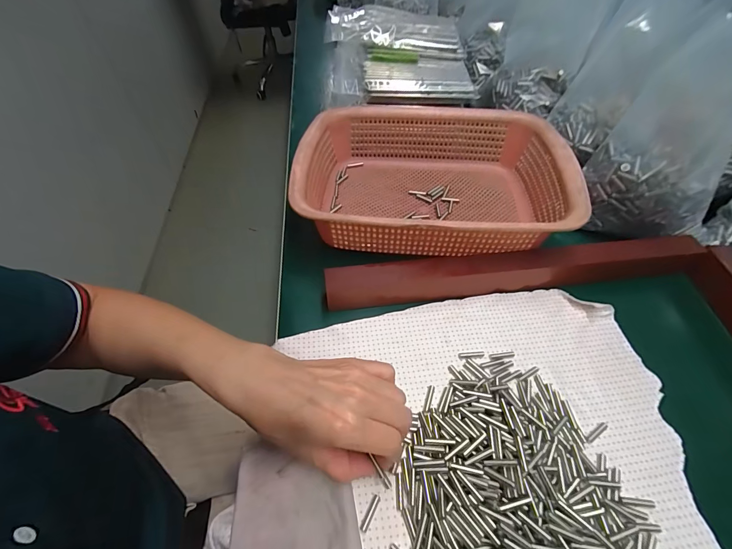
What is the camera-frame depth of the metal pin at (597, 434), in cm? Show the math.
Edge pixels: (586, 442), (606, 423)
Real size across the view ≈ 2.3 cm
Size in the image = √((606 − 586)² + (442 − 423)²) = 28 px
Focal length ≈ 340 px
Depth = focal length × real size / size in the image = 340 × 2.3 / 28 = 27.9 cm
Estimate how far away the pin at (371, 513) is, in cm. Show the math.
Edge pixels: (377, 494), (361, 532)
Real size across the view ≈ 2.8 cm
Size in the image = √((377 − 361)² + (532 − 494)²) = 41 px
Depth = focal length × real size / size in the image = 340 × 2.8 / 41 = 23.2 cm
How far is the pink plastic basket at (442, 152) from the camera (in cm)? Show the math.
Edge pixels: (289, 180), (585, 180)
Real size across the view ≈ 36.1 cm
Size in the image = 585 − 289 = 296 px
Depth = focal length × real size / size in the image = 340 × 36.1 / 296 = 41.5 cm
